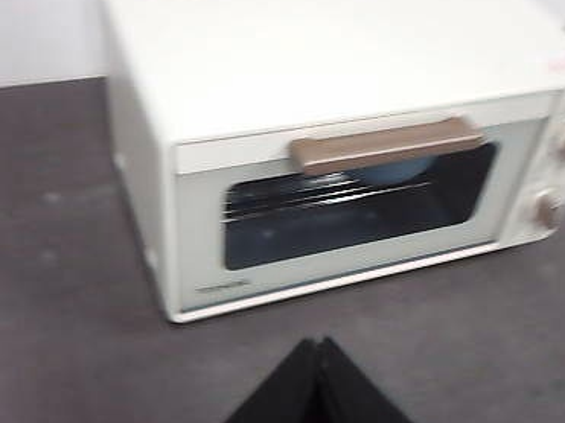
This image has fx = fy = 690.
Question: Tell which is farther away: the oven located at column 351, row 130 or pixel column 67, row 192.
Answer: The more distant is pixel column 67, row 192.

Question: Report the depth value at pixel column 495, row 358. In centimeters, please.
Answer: Around 56.2 cm.

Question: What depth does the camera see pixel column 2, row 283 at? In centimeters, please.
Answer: Somewhere near 57.0 cm.

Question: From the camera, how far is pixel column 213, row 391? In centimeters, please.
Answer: Around 51.5 cm.

